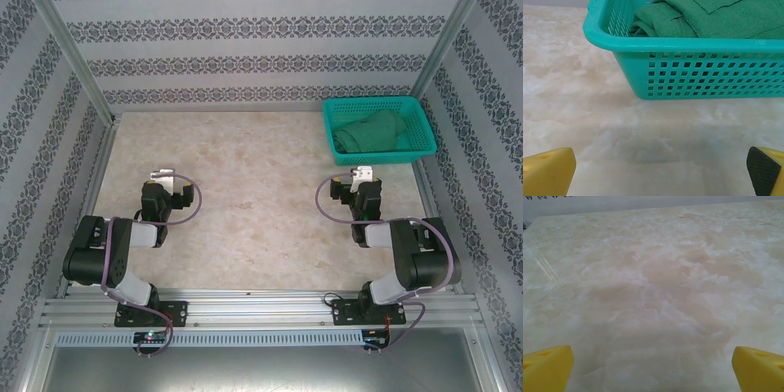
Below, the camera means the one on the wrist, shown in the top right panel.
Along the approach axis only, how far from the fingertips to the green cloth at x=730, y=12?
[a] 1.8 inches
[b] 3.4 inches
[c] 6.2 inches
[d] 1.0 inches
[c] 6.2 inches
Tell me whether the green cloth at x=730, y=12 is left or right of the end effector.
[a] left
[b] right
[b] right
